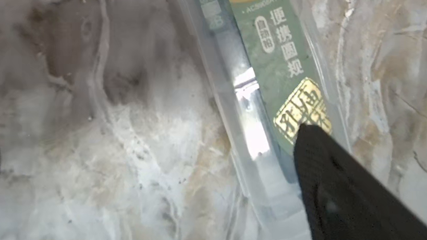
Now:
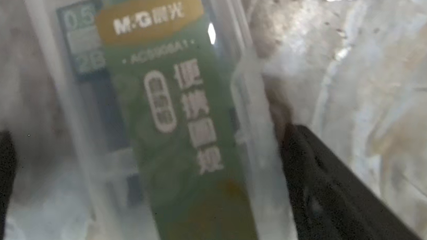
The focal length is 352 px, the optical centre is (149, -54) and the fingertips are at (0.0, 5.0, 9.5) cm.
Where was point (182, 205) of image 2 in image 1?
[282, 98]
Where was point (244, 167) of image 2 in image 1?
[314, 70]
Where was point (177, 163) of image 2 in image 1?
[277, 72]
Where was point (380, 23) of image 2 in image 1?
out of view
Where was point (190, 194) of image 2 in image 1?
[286, 90]
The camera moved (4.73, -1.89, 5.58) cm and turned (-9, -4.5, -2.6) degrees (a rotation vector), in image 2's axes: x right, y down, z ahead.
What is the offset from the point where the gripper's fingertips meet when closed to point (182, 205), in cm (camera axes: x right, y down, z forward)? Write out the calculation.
Same point in image 1: (282, 98)
Lens distortion: small
Without the rotation = (282, 98) rotated by (9, 4.5, 2.6) degrees = (301, 46)
Parallax in y = 46 - 205 = -159 px
Pixels from centre = 46 - (-54) = 100 px
Depth = (focal length · move down - pixels from centre · move ahead) / parallax = (352 · (-1.89) - 100 · 5.58) / (-159) = (-665.28 - 558) / (-159) = -1223.28 / (-159) = 7.7 cm
Right of the camera ≈ 0.7 cm
Down from the camera ≈ 5.3 cm
Offset = (right, down, depth) - fingertips = (0.7, 5.3, 7.7) - (0.0, 5.0, 9.5) = (0.7, 0.3, -1.8) cm
Would the fingertips close on that exact spot? yes
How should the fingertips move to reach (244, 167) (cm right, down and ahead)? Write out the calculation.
Same point in image 1: (314, 70)
Lens distortion: small
Without the rotation = (314, 70) rotated by (9, 4.5, 2.6) degrees = (336, 22)
Parallax in y = 22 - 167 = -145 px
Pixels from centre = 22 - (-54) = 76 px
Depth = (focal length · move down - pixels from centre · move ahead) / parallax = (352 · (-1.89) - 76 · 5.58) / (-145) = (-665.28 - 424.08) / (-145) = -1089.36 / (-145) = 7.5 cm
Right of the camera ≈ 2.0 cm
Down from the camera ≈ 4.4 cm
Offset = (right, down, depth) - fingertips = (2.0, 4.4, 7.5) - (0.0, 5.0, 9.5) = (2.0, -0.6, -2.0) cm
Would the fingertips close on that exact spot? maybe
